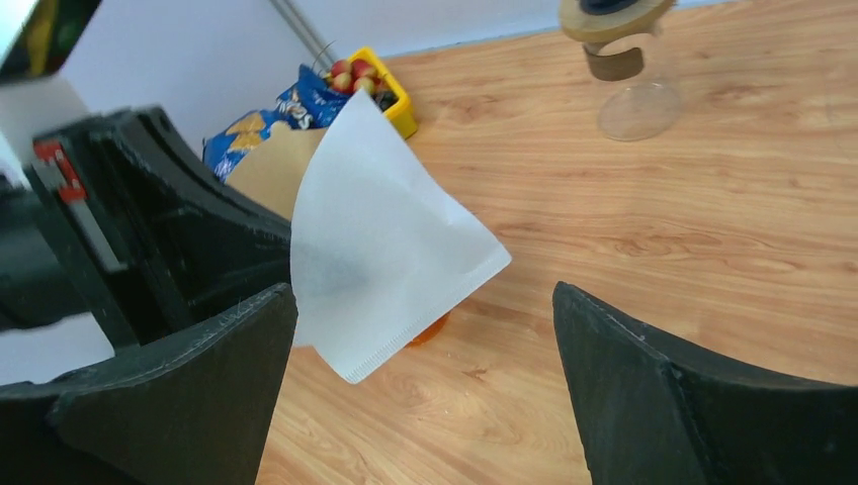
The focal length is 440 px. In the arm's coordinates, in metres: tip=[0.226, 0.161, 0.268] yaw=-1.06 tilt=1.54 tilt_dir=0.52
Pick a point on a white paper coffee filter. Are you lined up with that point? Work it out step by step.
White paper coffee filter: pixel (398, 253)
Spot straight below the gripper: (579, 448)
Offset right in the image ~ -0.028 m
Offset up in the image ~ 0.049 m
Image right, in the arm's axes = (cos(yaw), sin(yaw)) = (cos(-1.06), sin(-1.06)) = (0.489, -0.872)
Image up, in the arm's axes = (-sin(yaw), cos(yaw)) = (0.872, 0.489)
Move = offset right * image right + offset up * image up = -0.028 * (0.489, -0.872) + 0.049 * (0.872, 0.489) = (0.029, 0.048) m
Target = tip + move = (0.226, 0.161) + (0.029, 0.048) = (0.255, 0.209) m
Length of the move = sqrt(0.029**2 + 0.048**2) = 0.056 m
Lined up (within 0.02 m)? 0.056 >= 0.02, so no
